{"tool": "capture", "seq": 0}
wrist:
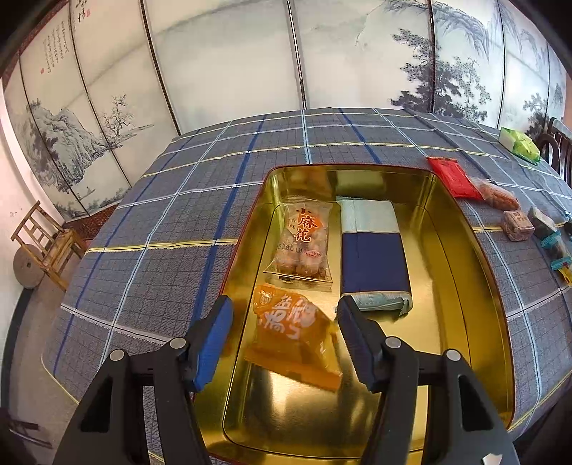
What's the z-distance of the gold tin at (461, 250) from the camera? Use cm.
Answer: The depth is 13.8 cm.
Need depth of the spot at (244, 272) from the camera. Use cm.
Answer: Approximately 15.6 cm.
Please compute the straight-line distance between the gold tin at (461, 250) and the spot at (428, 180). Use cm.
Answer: My estimate is 8.4 cm.
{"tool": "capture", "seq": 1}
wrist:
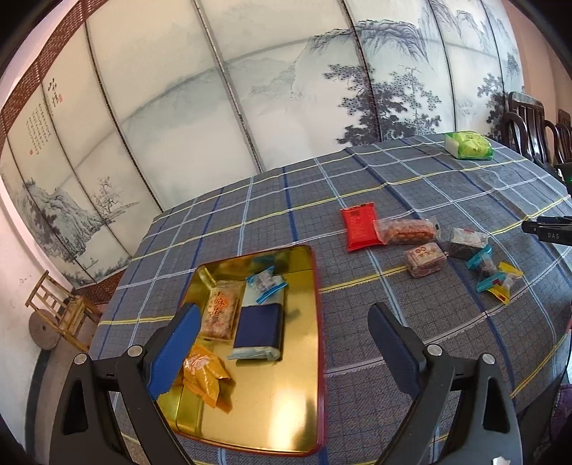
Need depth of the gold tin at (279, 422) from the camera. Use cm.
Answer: Around 16.4 cm.
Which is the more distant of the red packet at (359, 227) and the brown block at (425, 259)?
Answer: The red packet is more distant.
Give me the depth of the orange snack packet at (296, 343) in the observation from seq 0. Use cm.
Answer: 11.2 cm from the camera.
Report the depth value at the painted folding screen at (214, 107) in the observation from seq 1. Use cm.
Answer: 65.8 cm or so.
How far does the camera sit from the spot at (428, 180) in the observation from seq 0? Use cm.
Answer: It's 18.5 cm away.
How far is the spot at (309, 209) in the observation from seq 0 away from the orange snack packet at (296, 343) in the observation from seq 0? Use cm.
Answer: Approximately 13.0 cm.
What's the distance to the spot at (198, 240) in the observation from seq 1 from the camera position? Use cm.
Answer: Around 47.6 cm.
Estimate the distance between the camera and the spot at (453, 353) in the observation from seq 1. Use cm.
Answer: That's 15.5 cm.
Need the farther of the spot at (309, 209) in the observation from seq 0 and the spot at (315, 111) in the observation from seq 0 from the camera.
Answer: Farther: the spot at (315, 111) in the observation from seq 0
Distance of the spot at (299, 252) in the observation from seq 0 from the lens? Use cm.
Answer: I'd say 17.4 cm.
